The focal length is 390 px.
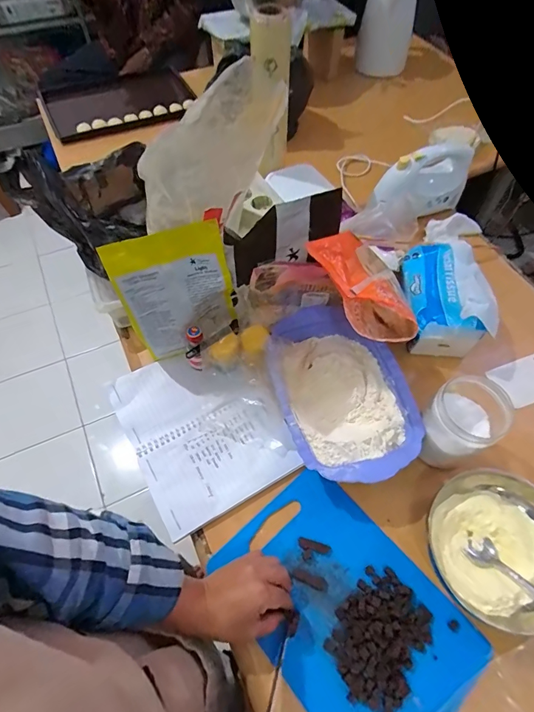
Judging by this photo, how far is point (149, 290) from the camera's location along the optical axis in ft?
1.771

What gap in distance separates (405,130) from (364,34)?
36.8 cm

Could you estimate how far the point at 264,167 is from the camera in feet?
2.560

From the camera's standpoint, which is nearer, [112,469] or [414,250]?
[414,250]

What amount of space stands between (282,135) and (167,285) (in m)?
0.445

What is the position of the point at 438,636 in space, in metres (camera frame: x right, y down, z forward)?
(0.201, 0.329, 0.442)

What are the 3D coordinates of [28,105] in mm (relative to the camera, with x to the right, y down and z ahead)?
(-1107, -1165, 1856)

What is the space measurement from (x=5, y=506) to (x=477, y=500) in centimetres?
51.9

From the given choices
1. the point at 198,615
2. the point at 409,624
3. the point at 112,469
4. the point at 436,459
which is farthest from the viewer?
the point at 112,469

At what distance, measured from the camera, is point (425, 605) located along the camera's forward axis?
458 mm

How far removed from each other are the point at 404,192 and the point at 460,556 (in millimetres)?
642

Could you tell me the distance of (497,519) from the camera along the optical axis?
48.9 cm

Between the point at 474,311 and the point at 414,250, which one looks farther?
the point at 414,250

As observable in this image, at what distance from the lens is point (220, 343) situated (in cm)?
57.8

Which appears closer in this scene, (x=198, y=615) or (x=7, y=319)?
(x=198, y=615)

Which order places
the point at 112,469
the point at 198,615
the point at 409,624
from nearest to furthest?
1. the point at 198,615
2. the point at 409,624
3. the point at 112,469

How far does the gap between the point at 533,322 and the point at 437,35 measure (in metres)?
1.093

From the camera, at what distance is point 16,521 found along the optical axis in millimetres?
285

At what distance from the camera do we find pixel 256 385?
0.578 meters

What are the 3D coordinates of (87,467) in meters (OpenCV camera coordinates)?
(-0.643, 0.402, 1.396)

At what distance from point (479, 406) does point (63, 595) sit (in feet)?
1.729

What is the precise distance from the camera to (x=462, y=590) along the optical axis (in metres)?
0.443

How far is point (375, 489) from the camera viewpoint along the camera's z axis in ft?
1.737
